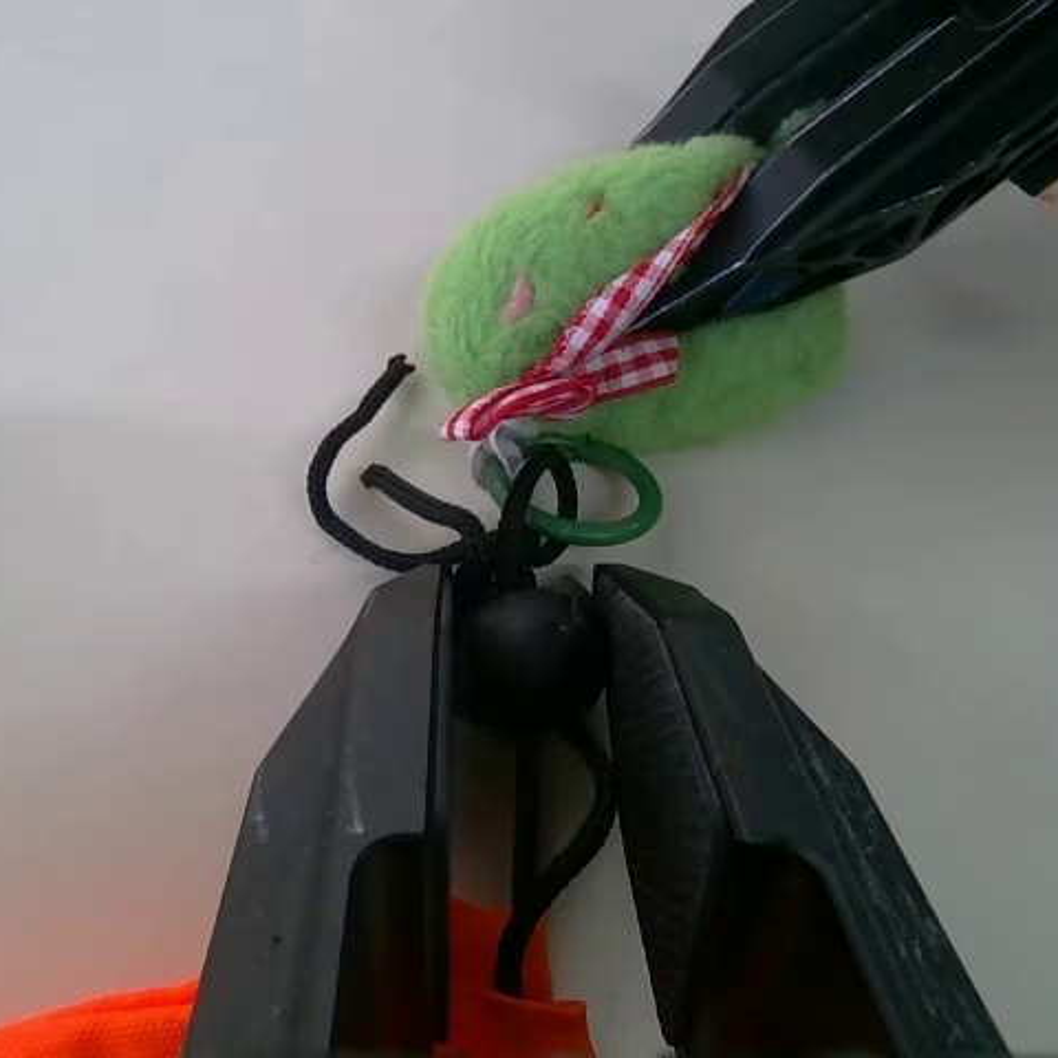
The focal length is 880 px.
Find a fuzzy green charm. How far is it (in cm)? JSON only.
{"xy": [530, 263], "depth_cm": 11.0}
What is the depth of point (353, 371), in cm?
11.9
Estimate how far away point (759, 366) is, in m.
0.121
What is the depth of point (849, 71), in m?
0.112
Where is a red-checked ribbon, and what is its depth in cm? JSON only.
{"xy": [600, 362], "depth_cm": 11.1}
